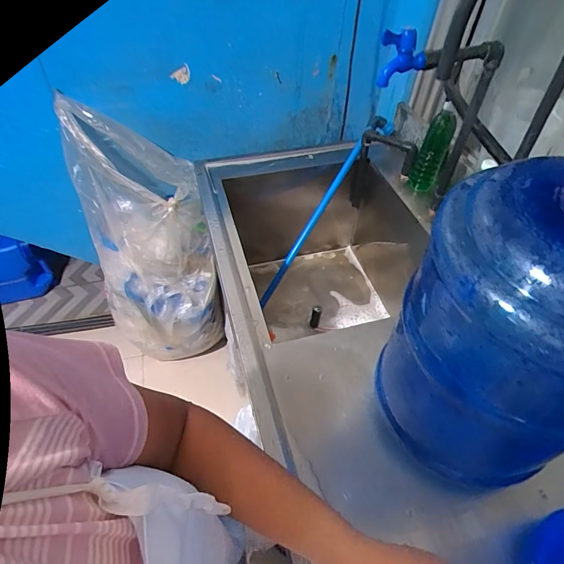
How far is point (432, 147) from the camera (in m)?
0.91
